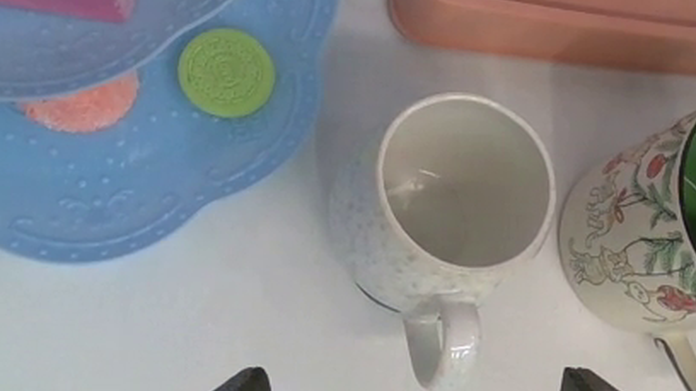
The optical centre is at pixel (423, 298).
What are the coordinates, in millimeters, of the green disc in a camera-centered frame with axes x forward, y left, z up? 354, 95, 114
